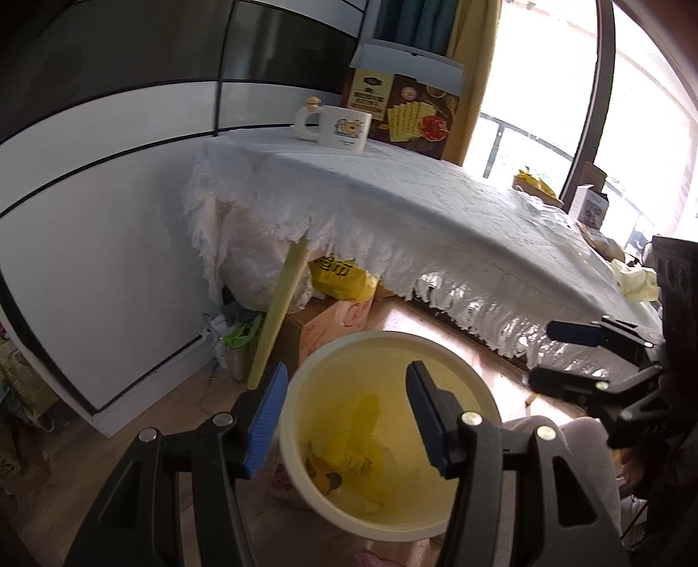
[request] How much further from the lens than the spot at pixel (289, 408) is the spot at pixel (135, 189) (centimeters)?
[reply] 16.0 cm
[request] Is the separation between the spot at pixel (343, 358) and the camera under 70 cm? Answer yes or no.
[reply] yes
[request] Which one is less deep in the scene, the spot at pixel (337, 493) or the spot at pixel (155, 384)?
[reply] the spot at pixel (337, 493)
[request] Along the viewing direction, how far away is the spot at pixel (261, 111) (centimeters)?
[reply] 56.2 cm
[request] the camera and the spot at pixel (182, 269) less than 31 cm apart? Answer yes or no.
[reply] no
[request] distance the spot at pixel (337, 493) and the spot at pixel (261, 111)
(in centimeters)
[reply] 83.8 cm
